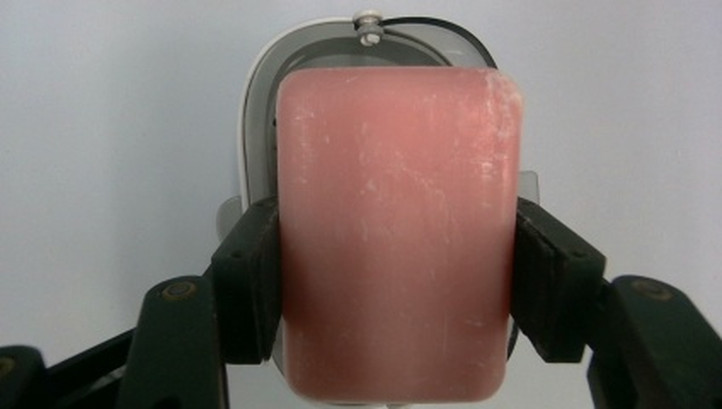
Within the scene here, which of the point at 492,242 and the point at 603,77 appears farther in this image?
the point at 603,77

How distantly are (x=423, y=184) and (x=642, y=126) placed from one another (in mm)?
169

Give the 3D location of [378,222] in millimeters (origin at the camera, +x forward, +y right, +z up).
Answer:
(76, 4, -4)

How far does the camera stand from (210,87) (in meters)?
0.163

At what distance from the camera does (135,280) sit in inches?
6.29

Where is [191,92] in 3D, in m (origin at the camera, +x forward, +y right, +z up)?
(0.163, -0.074, 0.049)

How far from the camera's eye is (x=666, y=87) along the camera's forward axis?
0.183 m

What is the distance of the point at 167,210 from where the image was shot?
16.1 centimetres

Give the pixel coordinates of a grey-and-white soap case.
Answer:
(256,135)

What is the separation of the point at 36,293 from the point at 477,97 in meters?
0.190

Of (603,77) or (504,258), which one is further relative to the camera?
(603,77)

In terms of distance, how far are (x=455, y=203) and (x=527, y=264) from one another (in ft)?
0.066

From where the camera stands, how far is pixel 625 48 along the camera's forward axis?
181 millimetres

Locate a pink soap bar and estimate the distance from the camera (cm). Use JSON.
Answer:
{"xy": [395, 234], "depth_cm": 7.6}

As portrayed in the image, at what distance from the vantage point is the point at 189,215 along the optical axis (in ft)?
0.532

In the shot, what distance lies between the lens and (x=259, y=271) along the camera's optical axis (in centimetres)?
6.9

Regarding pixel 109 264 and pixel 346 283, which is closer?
pixel 346 283

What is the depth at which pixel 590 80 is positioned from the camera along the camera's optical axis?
0.588 feet

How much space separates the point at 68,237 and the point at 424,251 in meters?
0.160
